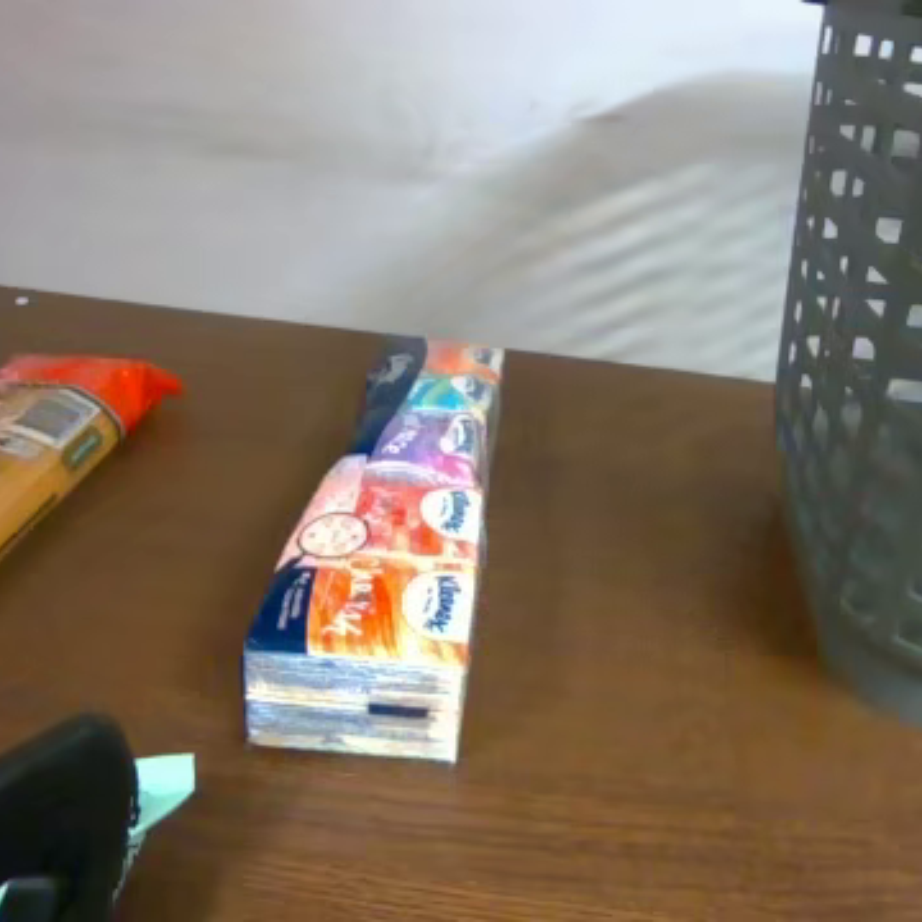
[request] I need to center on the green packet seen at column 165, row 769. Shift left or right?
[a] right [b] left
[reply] [b]
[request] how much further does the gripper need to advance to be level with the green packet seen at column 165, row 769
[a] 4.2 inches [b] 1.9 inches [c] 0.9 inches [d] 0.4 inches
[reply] [a]
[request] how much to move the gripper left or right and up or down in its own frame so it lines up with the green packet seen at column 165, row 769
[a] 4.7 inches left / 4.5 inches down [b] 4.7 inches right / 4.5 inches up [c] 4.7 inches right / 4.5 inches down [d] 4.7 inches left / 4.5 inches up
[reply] [a]
